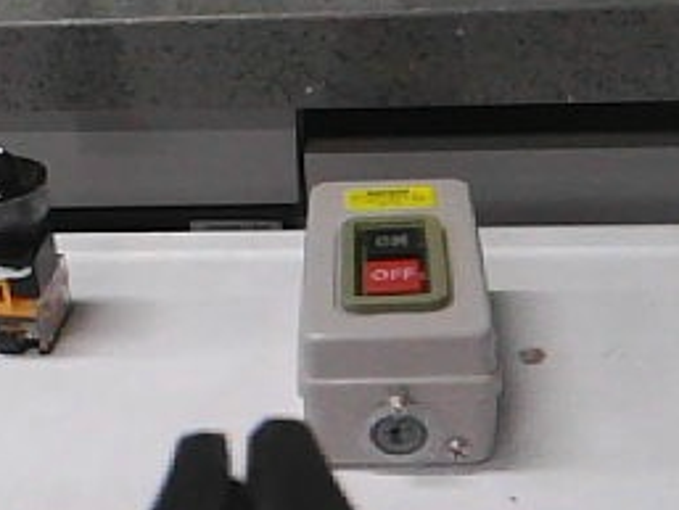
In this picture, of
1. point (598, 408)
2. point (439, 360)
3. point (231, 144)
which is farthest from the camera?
point (231, 144)

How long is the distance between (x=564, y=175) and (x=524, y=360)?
0.346ft

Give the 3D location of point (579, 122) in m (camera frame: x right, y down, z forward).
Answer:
(0.094, -0.052, 0.518)

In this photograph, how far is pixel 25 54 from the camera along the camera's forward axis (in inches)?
19.49

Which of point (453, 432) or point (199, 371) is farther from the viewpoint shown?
point (199, 371)

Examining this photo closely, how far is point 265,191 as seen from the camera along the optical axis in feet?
1.78

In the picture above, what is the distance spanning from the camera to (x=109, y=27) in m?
0.49

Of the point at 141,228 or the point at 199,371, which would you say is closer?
the point at 199,371

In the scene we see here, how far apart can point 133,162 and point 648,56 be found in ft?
0.68

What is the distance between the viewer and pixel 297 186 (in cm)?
54.0

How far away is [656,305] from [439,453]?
124 millimetres

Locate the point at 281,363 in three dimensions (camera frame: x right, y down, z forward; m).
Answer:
(-0.020, 0.038, 0.456)

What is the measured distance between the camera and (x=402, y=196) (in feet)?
1.47

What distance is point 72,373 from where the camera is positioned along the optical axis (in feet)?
1.48

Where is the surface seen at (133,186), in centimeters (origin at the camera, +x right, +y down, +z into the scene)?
(-8.6, -2.9, 54.0)

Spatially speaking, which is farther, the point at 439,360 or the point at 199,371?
the point at 199,371

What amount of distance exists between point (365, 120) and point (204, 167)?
0.07 meters

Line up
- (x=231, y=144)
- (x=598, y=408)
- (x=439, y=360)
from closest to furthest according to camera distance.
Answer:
(x=439, y=360) < (x=598, y=408) < (x=231, y=144)

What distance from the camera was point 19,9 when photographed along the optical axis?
19.92 inches

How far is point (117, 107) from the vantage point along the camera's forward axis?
1.657ft

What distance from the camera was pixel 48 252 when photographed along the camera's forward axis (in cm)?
45.8

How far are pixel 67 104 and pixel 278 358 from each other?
0.451 ft
